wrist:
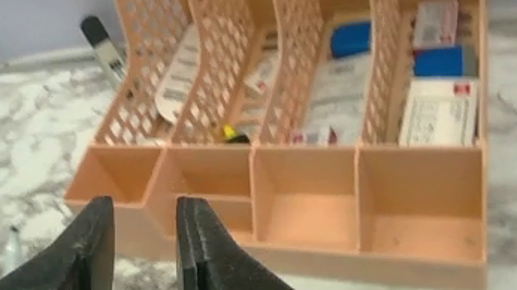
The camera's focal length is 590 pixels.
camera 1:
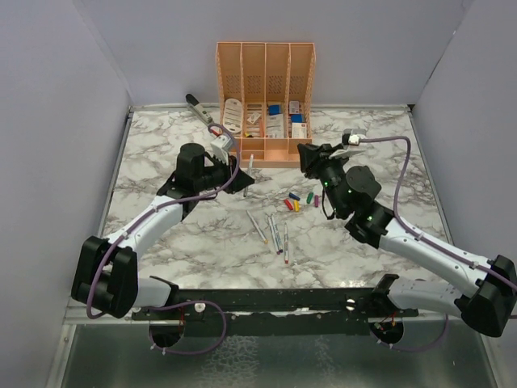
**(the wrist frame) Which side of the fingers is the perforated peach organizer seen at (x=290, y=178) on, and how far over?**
Right 105 mm

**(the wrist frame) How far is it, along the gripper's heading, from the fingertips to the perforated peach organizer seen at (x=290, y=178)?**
195 mm

